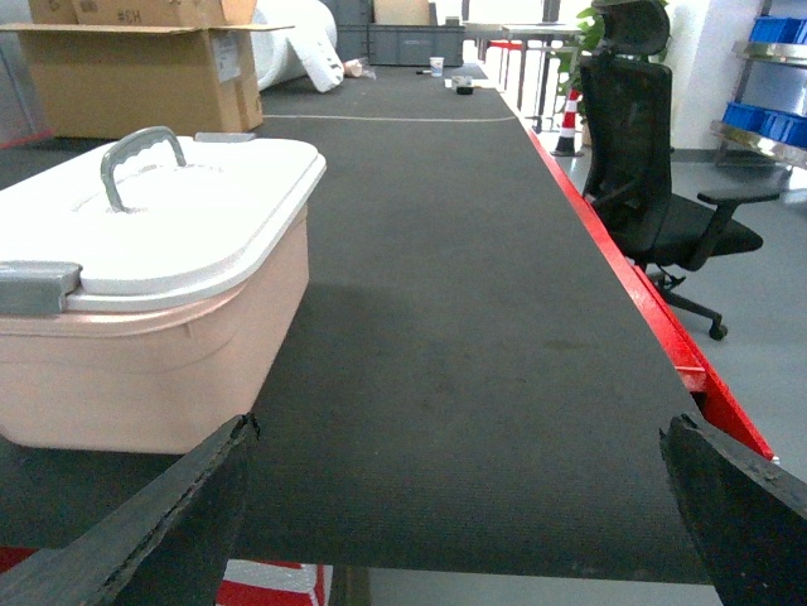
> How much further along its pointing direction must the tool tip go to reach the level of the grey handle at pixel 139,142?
13.3 inches.
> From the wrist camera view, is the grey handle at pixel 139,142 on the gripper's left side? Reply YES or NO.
YES.
